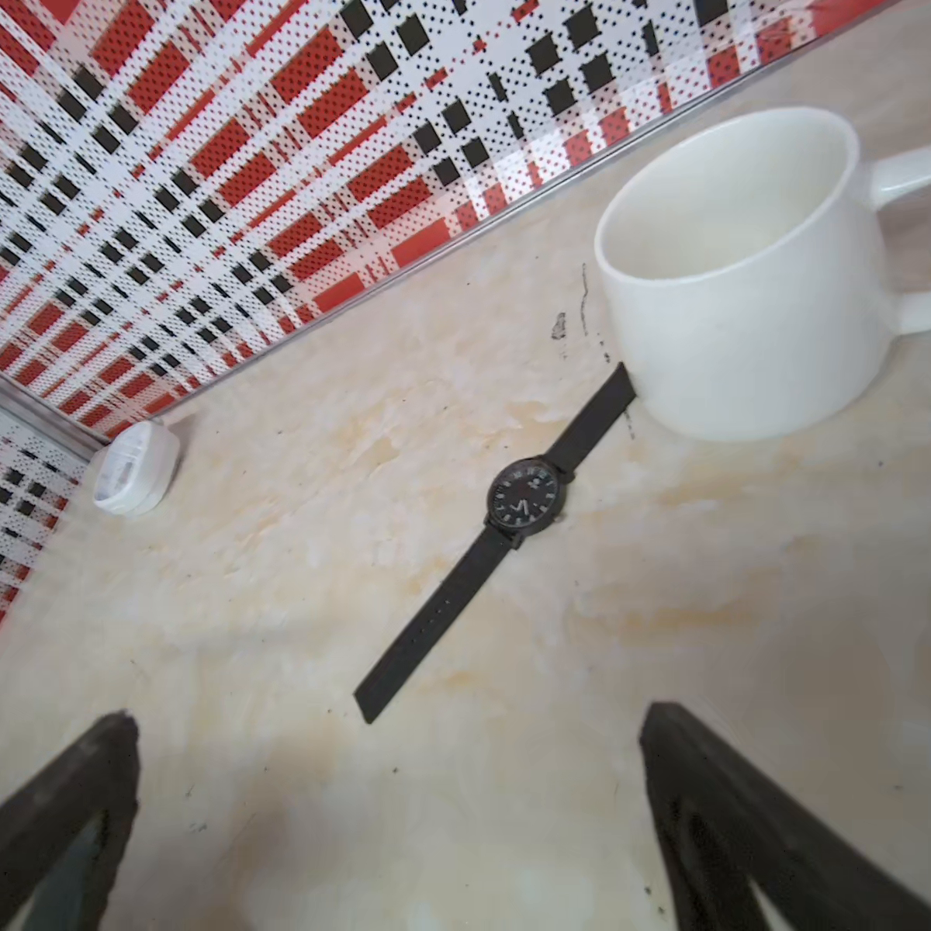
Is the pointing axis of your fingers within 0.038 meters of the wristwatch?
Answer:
no
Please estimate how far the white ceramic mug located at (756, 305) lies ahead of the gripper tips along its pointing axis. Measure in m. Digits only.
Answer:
0.106
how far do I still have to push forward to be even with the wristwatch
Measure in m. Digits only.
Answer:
0.168
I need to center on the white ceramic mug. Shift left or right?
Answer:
right
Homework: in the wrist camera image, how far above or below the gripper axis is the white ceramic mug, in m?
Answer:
up: 0.052
